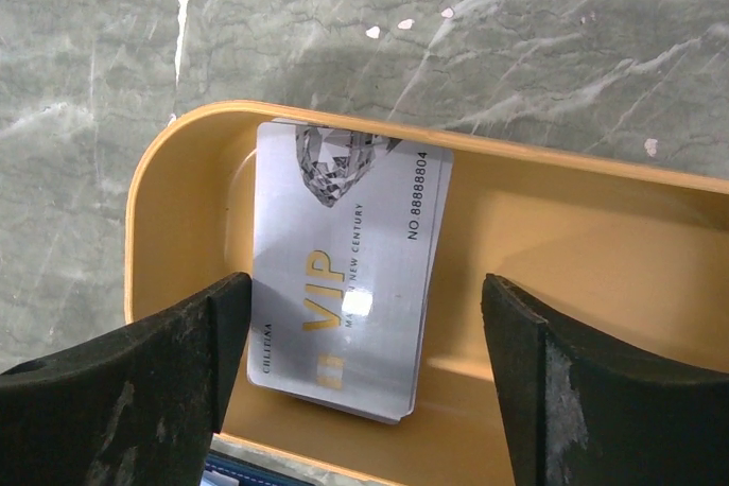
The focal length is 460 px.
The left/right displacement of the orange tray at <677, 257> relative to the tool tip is 3.8 inches right.
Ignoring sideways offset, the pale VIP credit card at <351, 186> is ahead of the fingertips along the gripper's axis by 0.4 inches.
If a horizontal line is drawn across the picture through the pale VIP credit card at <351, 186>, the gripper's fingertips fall below it.
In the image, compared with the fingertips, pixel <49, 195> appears higher.
